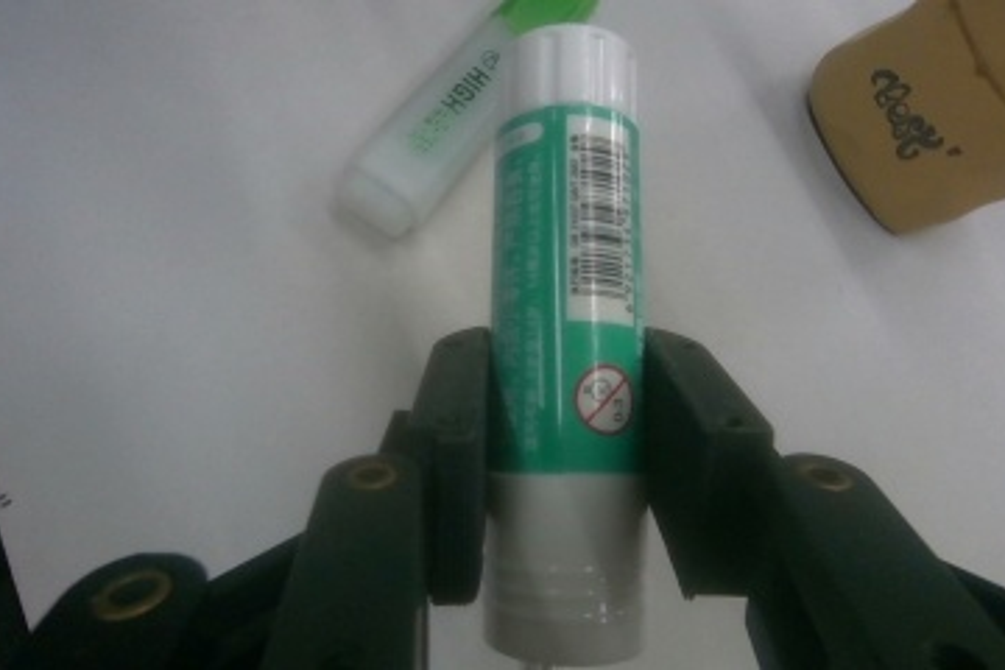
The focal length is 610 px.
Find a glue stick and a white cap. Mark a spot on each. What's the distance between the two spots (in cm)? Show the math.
Glue stick: at (565, 481), depth ~ 7.4 cm
White cap: at (570, 60), depth ~ 8.5 cm
Gap in the image plane ~ 5.7 cm
Depth gap = 8.5 - 7.4 = 1.1 cm
Straight-line distance = sqrt(gap in the image plane**2 + depth gap**2) = sqrt(5.7**2 + 1.1**2) = 5.8 cm
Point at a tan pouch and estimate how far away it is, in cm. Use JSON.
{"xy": [956, 96], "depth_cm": 18.9}
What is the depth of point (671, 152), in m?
0.211
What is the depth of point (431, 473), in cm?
6.3
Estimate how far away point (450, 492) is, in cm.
6.3
